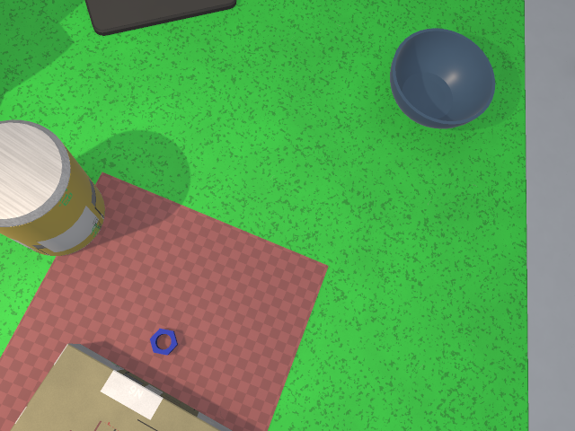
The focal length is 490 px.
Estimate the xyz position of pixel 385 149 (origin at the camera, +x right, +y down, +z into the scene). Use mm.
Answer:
(96, -64, 480)

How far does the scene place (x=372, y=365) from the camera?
42.4 centimetres

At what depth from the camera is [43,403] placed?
0.35 m

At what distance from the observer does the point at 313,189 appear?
1.507ft

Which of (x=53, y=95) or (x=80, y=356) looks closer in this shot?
(x=80, y=356)

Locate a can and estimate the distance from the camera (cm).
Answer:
[45,192], 31.7 cm

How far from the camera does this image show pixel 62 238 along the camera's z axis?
0.37 meters

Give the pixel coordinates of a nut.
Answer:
(157, 336)

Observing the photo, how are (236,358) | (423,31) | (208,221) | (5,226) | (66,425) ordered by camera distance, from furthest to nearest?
1. (423,31)
2. (208,221)
3. (236,358)
4. (66,425)
5. (5,226)

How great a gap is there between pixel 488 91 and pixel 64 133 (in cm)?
39.3

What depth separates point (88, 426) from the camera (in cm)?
35.1

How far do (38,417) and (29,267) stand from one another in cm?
12.3

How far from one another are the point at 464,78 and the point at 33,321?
451 mm

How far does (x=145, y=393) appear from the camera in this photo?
362mm

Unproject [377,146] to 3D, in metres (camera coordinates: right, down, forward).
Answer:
(0.088, -0.067, 0.479)

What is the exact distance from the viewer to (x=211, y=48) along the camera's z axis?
0.48 metres

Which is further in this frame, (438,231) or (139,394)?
(438,231)

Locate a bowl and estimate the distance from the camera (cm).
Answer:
(441,78), 50.3 cm

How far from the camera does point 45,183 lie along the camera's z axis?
0.32 metres

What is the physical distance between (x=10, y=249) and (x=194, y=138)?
18.2cm
